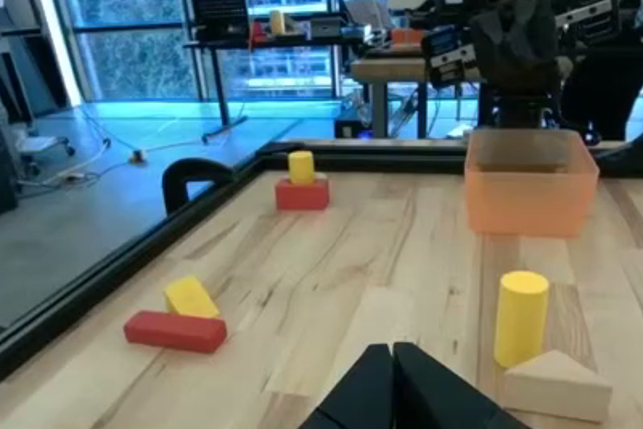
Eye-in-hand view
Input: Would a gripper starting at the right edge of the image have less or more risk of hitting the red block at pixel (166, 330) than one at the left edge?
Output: less
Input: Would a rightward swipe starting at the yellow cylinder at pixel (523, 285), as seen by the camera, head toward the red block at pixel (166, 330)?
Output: no
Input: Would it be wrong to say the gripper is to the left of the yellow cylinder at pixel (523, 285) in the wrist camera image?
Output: no
